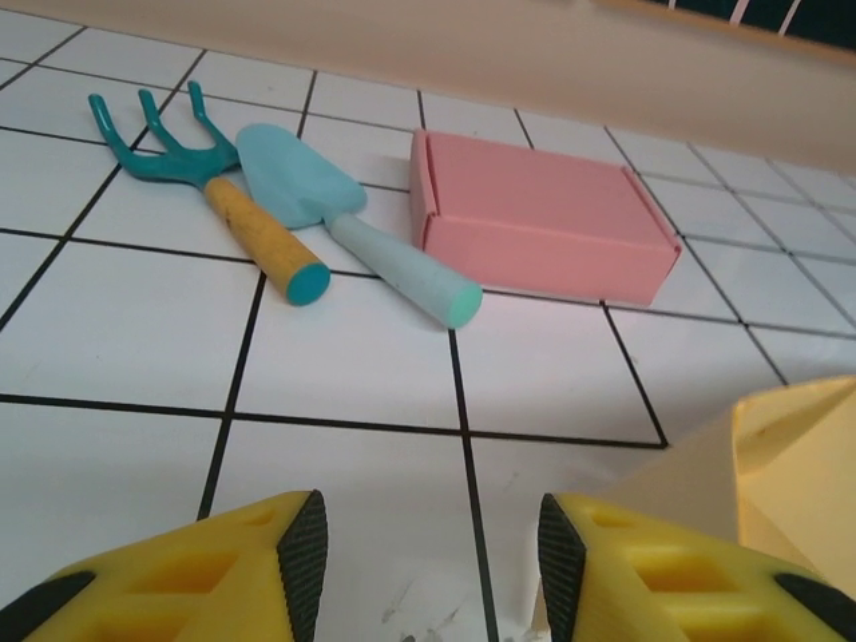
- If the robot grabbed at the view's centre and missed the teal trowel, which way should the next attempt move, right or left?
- Left
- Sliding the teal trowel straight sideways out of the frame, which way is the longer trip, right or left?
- Right
